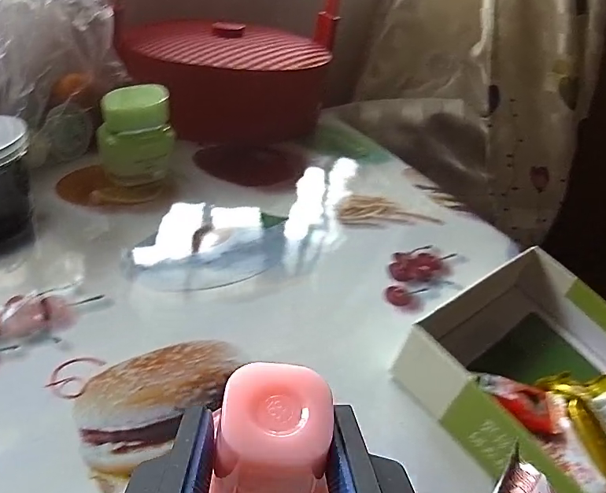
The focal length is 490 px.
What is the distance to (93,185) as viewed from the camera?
33.5 cm

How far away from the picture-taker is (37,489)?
6.10 inches

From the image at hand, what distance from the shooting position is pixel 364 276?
306 millimetres

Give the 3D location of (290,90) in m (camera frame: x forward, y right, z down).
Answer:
(0.422, -0.010, -0.141)

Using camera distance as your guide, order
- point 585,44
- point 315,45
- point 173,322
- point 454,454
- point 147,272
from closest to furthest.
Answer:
point 454,454 < point 173,322 < point 147,272 < point 315,45 < point 585,44

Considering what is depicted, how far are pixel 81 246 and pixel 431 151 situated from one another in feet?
1.726

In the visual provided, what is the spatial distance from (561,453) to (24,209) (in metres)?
0.351

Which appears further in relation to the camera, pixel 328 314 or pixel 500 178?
pixel 500 178

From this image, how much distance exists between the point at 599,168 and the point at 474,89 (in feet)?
1.247

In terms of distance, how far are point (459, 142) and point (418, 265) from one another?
40.8 cm

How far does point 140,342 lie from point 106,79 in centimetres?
25.4

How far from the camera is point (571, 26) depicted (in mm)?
582

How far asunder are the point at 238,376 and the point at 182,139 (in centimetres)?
34.9

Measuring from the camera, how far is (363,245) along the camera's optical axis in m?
0.333

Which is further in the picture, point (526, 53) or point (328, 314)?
point (526, 53)

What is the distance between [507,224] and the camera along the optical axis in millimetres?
668

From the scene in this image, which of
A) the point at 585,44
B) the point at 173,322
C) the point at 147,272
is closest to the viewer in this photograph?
the point at 173,322

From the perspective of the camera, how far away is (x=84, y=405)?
193 mm

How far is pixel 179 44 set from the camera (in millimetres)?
413

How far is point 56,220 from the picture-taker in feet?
0.967

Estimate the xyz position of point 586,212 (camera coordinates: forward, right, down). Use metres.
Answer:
(0.884, 0.591, -0.085)

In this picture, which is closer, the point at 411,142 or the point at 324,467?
the point at 324,467

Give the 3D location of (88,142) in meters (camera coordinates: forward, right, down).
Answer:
(0.377, -0.179, -0.092)
